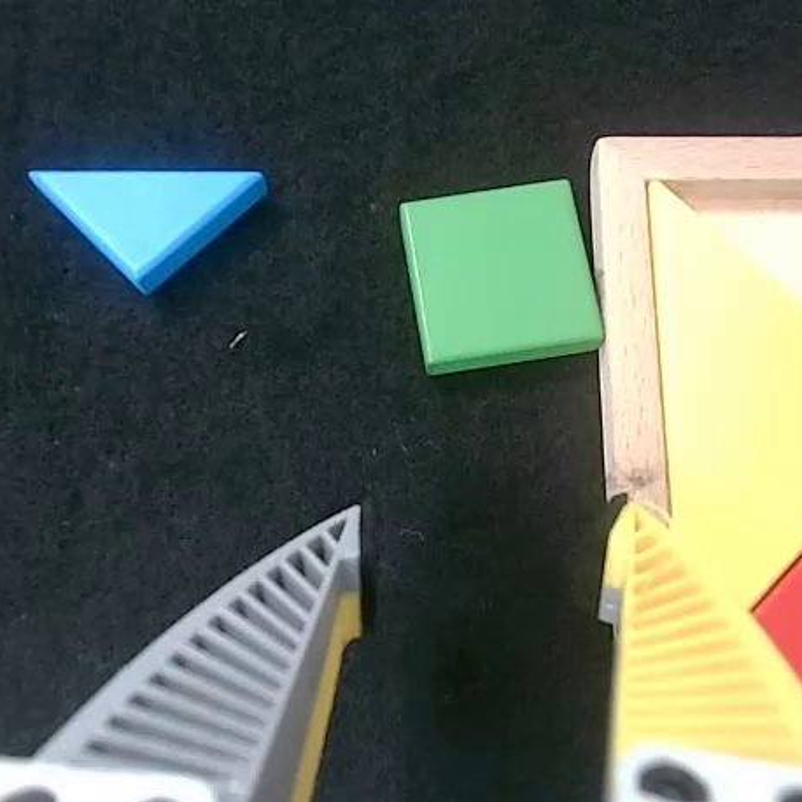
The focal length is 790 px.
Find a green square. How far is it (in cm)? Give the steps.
Position in the image: (501, 275)
Endpoints: (412, 291), (586, 262)
Size in the image = √((586 - 412)² + (291 - 262)²) = 176 px
Physical size ≈ 3.5 cm
Distance from the camera = focal length · physical size / size in the image = 790 · 3.5 / 176 = 15.7 cm
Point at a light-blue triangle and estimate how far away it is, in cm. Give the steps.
Position in the image: (153, 212)
Endpoints: (147, 170), (147, 293)
Size in the image = 293 - 170 = 123 px
Physical size ≈ 2.5 cm
Distance from the camera = focal length · physical size / size in the image = 790 · 2.5 / 123 = 16.1 cm
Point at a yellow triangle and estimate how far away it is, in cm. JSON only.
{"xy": [764, 401], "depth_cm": 15.3}
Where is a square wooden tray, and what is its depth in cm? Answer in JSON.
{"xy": [624, 349], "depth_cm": 15.4}
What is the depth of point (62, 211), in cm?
16.2
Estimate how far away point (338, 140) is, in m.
0.172
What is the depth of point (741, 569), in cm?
14.3
